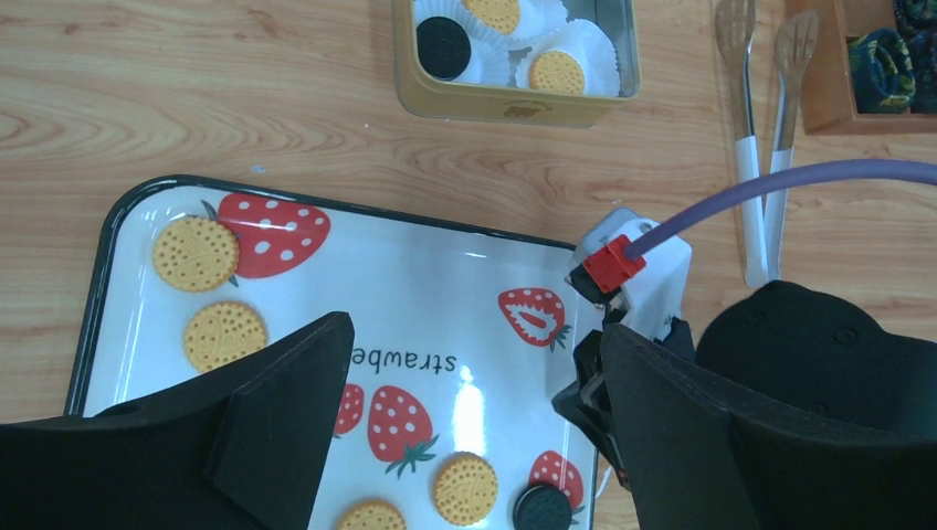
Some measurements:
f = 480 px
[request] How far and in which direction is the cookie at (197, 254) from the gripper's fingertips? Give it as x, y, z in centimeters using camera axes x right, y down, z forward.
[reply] -18.2, -2.9, 16.0
